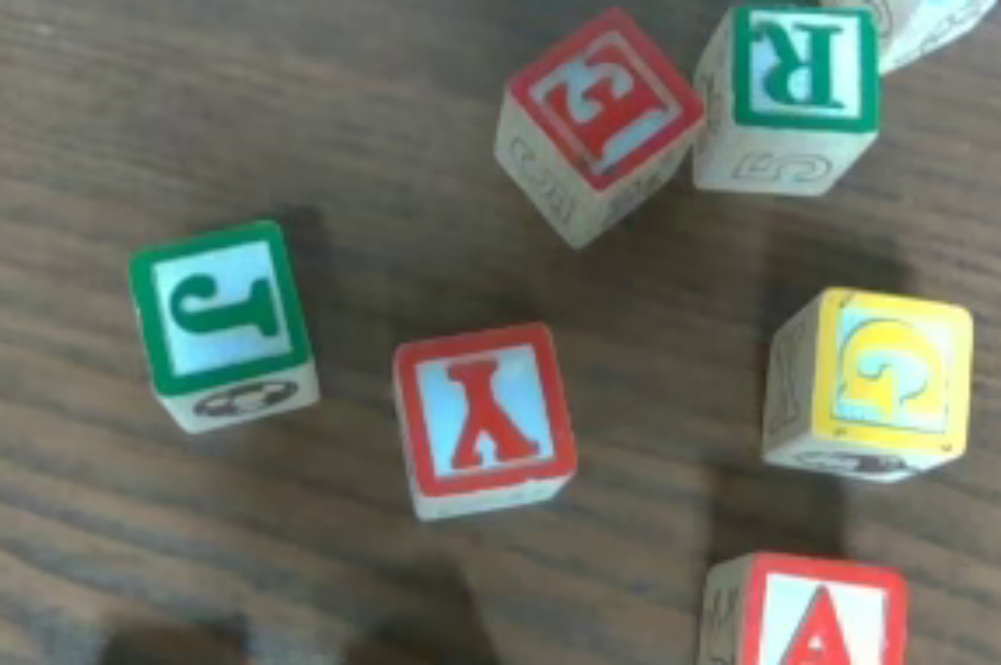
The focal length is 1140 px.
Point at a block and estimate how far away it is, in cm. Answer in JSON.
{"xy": [600, 124], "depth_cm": 22.3}
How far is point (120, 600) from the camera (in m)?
0.235
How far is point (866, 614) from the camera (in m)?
0.208
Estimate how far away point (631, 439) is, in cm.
24.4
